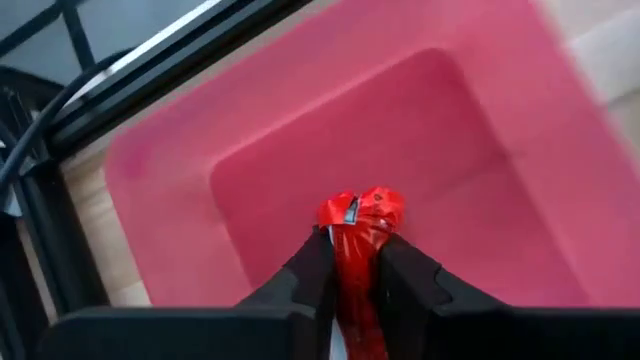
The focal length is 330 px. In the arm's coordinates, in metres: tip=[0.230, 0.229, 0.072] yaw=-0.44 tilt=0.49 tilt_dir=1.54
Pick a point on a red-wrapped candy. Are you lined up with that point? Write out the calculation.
Red-wrapped candy: pixel (361, 225)
Where the gripper would land: (352, 239)
Offset right in the image ~ 0.005 m
Offset up in the image ~ 0.005 m
Image right, in the arm's axes = (cos(yaw), sin(yaw)) = (cos(-0.44), sin(-0.44)) = (0.905, -0.426)
Image up, in the arm's axes = (-sin(yaw), cos(yaw)) = (0.426, 0.905)
Move = offset right * image right + offset up * image up = 0.005 * (0.905, -0.426) + 0.005 * (0.426, 0.905) = (0.007, 0.002) m
Goal = tip + move = (0.230, 0.229) + (0.007, 0.002) = (0.237, 0.231) m
Distance to move = sqrt(0.007**2 + 0.002**2) = 0.007 m
Lined up (within 0.02 m)? 0.007 < 0.02, so yes
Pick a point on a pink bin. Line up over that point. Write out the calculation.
Pink bin: pixel (500, 150)
Where the gripper would land: (352, 239)
Offset right in the image ~ 0.071 m
Offset up in the image ~ 0.042 m
Image right, in the arm's axes = (cos(yaw), sin(yaw)) = (cos(-0.44), sin(-0.44)) = (0.905, -0.426)
Image up, in the arm's axes = (-sin(yaw), cos(yaw)) = (0.426, 0.905)
Move = offset right * image right + offset up * image up = 0.071 * (0.905, -0.426) + 0.042 * (0.426, 0.905) = (0.082, 0.008) m
Goal = tip + move = (0.230, 0.229) + (0.082, 0.008) = (0.312, 0.237) m
Distance to move = sqrt(0.082**2 + 0.008**2) = 0.082 m
Already lined up (within 0.02 m)? 0.082 >= 0.02, so no
